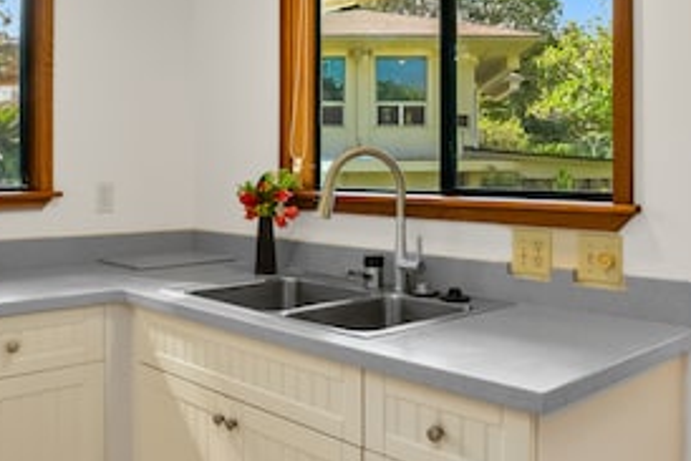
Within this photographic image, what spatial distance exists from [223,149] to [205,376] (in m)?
1.21

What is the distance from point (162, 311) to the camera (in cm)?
225

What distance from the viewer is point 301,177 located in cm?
276

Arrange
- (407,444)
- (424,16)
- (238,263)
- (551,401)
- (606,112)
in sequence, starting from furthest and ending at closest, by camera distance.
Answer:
(238,263), (424,16), (606,112), (407,444), (551,401)

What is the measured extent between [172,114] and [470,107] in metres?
1.36

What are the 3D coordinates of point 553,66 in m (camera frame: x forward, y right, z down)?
(2.17, 0.60, -0.47)

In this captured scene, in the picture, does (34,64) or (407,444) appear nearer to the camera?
(407,444)

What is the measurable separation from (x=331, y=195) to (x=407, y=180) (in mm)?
466

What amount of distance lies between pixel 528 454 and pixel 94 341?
4.86ft

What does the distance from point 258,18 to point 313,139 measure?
0.53 meters

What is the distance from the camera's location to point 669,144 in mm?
1762

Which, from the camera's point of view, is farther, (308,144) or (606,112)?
(308,144)

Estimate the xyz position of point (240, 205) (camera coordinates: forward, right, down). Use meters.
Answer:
(2.98, -0.40, -0.10)

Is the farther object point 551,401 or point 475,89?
point 475,89

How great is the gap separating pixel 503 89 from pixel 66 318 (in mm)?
1455

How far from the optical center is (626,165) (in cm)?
183

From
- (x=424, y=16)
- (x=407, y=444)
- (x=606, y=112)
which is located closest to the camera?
(x=407, y=444)

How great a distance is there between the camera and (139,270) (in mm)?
2697

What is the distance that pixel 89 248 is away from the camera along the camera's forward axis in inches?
116

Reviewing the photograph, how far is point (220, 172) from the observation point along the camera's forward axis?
3099mm

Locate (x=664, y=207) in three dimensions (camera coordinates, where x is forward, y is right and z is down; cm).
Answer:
(178, 74, -6)

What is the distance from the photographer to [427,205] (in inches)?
89.1

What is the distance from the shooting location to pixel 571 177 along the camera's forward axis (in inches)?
83.3
